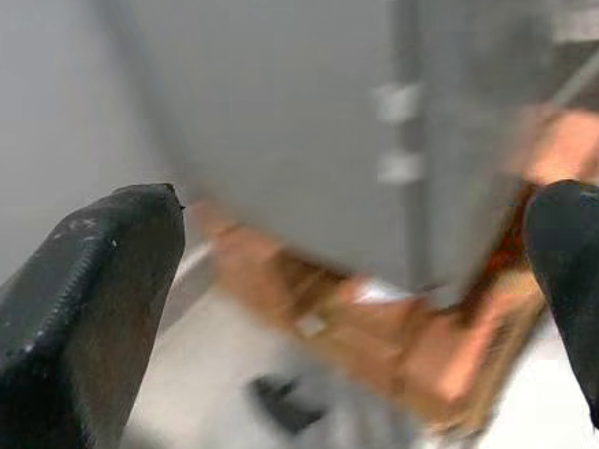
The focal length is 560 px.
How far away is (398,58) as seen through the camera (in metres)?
0.47

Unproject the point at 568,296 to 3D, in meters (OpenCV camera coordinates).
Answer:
(0.042, 0.011, 0.086)

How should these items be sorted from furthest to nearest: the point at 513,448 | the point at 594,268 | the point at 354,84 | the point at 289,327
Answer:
the point at 289,327
the point at 513,448
the point at 354,84
the point at 594,268

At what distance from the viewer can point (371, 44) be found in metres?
0.48

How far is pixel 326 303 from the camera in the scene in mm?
847

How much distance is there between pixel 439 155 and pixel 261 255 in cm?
40.9

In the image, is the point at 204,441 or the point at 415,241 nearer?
the point at 415,241

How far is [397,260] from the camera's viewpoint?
699mm

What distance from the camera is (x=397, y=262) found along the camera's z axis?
70.0 centimetres

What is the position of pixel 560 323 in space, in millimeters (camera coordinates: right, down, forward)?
(42, 16, 90)

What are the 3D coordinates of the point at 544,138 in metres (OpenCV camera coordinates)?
(0.422, -0.147, 0.932)

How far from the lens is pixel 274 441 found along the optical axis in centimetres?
86.5

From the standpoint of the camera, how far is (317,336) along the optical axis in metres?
0.91

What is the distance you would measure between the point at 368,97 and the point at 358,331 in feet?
1.30

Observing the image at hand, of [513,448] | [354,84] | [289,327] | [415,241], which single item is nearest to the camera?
[354,84]

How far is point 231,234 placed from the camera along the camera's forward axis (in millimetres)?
928

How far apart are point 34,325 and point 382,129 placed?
50.3cm

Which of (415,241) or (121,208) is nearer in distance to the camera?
(121,208)

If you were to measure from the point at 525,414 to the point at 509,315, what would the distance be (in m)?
0.15

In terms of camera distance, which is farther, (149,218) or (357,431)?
(357,431)

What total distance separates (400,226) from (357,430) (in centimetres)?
37.7

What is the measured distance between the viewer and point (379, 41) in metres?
0.47

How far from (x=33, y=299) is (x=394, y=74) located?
45.9cm
